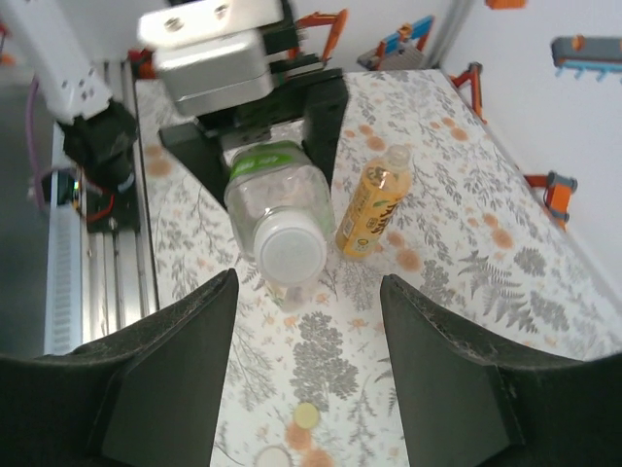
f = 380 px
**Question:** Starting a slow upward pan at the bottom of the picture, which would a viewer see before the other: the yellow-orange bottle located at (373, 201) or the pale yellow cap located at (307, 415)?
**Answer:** the pale yellow cap

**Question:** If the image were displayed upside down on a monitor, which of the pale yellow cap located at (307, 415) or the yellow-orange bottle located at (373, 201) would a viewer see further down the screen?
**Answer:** the yellow-orange bottle

